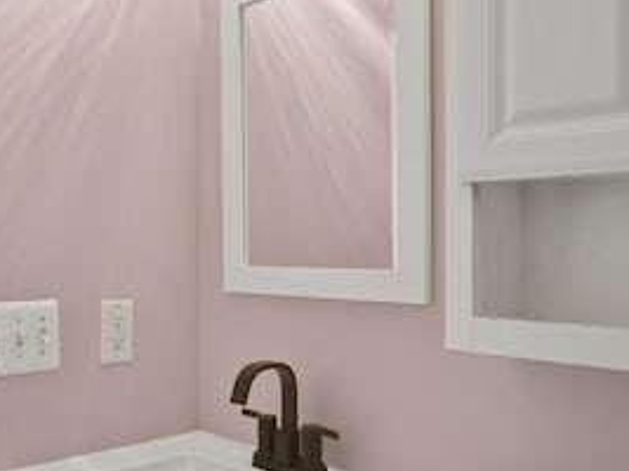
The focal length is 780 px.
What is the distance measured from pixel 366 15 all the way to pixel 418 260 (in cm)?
42

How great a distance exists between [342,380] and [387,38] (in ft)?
1.91

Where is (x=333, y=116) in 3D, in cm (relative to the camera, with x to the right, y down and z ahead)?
(3, -21, 140)

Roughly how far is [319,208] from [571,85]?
1.93 feet

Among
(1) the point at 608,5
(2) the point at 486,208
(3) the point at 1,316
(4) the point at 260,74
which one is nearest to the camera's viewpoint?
(1) the point at 608,5

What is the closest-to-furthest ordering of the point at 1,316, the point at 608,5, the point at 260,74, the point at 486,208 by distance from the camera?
1. the point at 608,5
2. the point at 486,208
3. the point at 1,316
4. the point at 260,74

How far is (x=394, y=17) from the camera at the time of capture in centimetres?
129

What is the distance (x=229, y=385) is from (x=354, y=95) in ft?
2.06

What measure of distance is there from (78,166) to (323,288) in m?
0.50

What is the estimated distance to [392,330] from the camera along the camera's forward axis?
1319 mm

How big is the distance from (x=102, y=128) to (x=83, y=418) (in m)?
0.55

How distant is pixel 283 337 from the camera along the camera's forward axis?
1.48m

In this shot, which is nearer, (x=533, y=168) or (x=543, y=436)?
(x=533, y=168)

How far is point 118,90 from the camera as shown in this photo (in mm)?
1464

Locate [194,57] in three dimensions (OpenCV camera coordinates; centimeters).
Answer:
(-26, -38, 162)

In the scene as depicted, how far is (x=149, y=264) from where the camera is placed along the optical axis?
1534mm

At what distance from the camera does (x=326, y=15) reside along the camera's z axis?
4.57 ft

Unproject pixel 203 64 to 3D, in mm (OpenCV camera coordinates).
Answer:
(-236, -360, 1614)

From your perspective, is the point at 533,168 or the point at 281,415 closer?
the point at 533,168

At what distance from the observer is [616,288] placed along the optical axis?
1.07m

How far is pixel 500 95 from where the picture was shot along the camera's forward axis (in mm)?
971

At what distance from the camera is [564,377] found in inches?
44.6

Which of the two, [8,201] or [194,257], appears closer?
[8,201]
